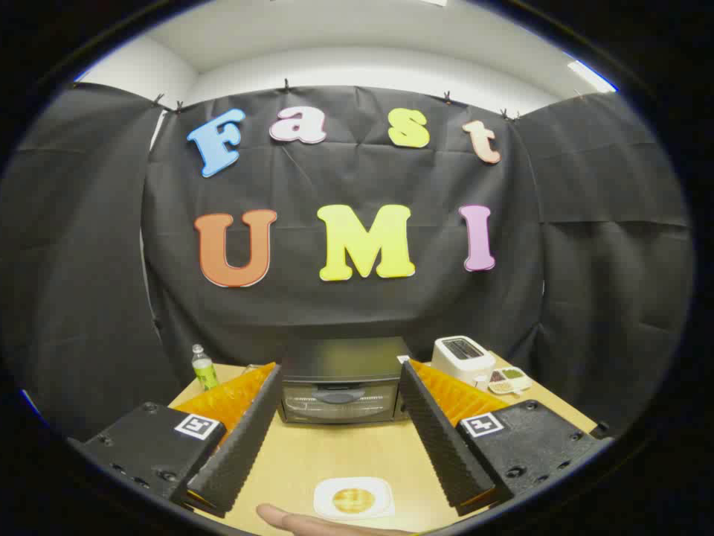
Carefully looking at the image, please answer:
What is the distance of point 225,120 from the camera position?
2.583 feet

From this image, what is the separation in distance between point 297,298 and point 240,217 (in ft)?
1.349

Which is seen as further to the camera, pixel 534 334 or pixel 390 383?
pixel 534 334

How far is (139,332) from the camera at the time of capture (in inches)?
23.82

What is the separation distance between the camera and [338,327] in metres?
0.824

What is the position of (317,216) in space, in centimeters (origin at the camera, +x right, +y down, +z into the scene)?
(-14.3, -22.1, 87.9)

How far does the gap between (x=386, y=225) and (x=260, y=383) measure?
0.856 metres

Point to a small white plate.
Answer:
[355,497]

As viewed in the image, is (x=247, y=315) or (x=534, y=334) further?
(x=534, y=334)

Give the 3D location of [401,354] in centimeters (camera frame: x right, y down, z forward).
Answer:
(11.2, 23.9, 55.0)

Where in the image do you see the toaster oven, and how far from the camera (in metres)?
(341, 382), 0.432 metres

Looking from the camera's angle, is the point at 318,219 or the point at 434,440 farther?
the point at 318,219

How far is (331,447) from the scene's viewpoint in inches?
15.52

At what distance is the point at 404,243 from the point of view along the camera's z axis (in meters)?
0.907

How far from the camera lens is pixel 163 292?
0.736 m

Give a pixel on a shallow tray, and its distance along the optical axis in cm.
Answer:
[507,382], 56.8 cm

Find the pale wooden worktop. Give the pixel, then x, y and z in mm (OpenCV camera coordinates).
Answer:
(335, 454), at (-36, 458, 372)

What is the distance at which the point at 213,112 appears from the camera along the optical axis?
77.0 cm

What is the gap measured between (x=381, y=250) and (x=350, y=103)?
81.4 cm

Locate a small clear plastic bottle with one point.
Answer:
(203, 367)

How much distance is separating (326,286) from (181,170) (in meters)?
0.849

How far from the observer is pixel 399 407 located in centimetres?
45.4
